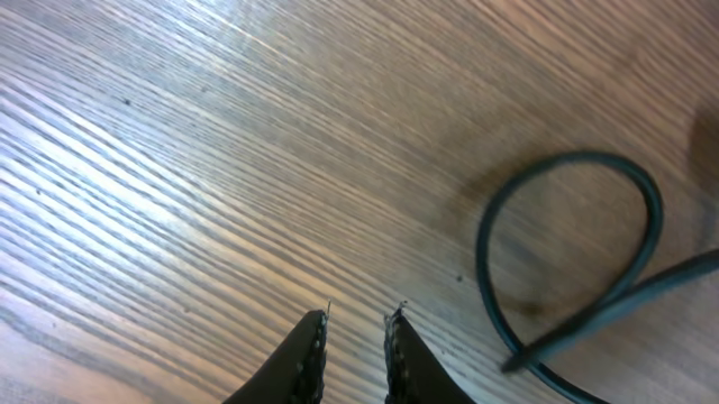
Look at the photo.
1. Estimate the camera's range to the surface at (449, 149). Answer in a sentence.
Its depth is about 15.9cm.
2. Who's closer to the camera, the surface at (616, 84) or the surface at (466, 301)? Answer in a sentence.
The surface at (616, 84) is closer.
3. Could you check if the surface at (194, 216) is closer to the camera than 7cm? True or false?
false
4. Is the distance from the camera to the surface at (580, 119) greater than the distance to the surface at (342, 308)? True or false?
false
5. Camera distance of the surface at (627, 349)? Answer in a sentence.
It's about 19.9cm away.
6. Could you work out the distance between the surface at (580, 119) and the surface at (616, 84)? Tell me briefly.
Approximately 2.0cm.
